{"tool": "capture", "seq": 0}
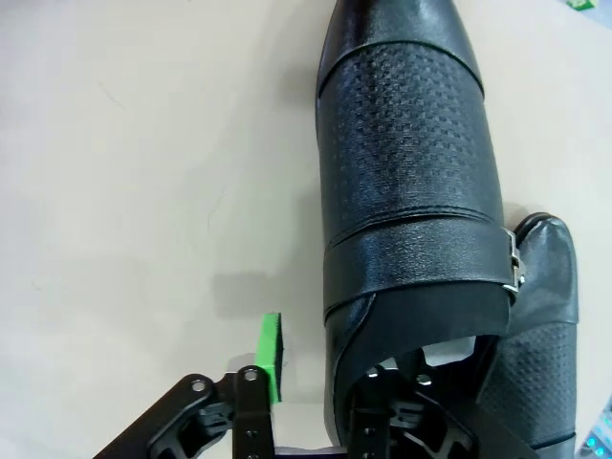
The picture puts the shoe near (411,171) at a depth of 11 cm.
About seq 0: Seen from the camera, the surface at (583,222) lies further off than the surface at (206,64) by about 4 cm.
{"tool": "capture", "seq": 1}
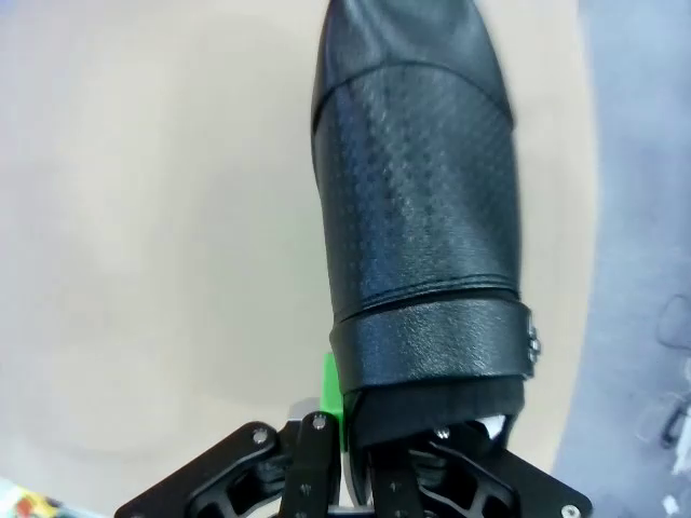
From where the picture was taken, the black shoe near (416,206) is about 11 cm away.
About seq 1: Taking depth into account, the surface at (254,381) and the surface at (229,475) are 21 cm apart.
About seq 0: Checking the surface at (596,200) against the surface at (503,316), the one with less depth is the surface at (503,316).
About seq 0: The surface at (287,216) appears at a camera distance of 18 cm.
